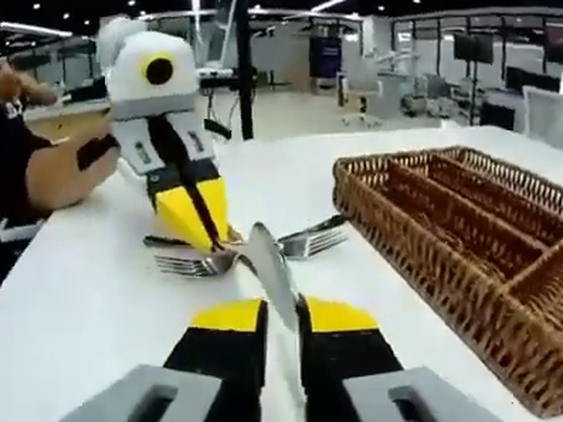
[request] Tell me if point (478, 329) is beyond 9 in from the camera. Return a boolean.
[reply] False
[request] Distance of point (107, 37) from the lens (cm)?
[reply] Roughly 17.9 cm.
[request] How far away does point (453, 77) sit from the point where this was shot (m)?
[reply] Roughly 4.401 m.
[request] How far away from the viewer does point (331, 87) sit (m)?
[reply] The camera is 5.082 m from point (331, 87).
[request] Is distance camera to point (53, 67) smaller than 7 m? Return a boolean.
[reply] True
